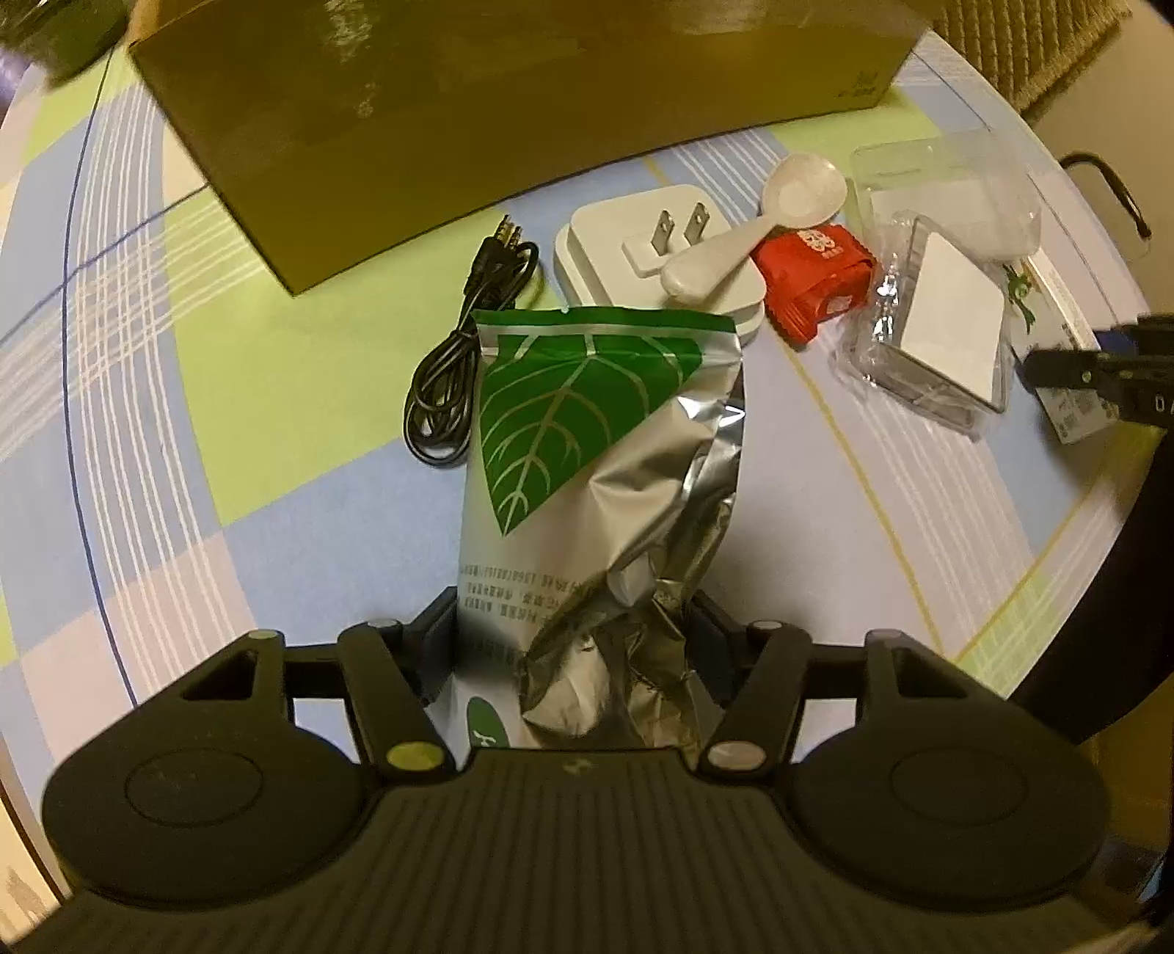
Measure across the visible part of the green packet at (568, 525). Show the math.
Real span ≈ 5.8 cm
Edge pixels: (463, 518), (722, 536)
Span in pixels = √((722 − 463)² + (536 − 518)²) = 260 px
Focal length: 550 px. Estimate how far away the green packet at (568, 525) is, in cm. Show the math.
Depth = focal length × real span / span in pixels = 550 × 5.8 / 260 = 12.3 cm
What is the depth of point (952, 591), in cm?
18.4
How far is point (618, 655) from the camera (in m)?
0.113
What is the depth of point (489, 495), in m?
0.120
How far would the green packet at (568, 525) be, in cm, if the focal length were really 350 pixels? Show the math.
Depth = focal length × real span / span in pixels = 350 × 5.8 / 260 = 7.8 cm
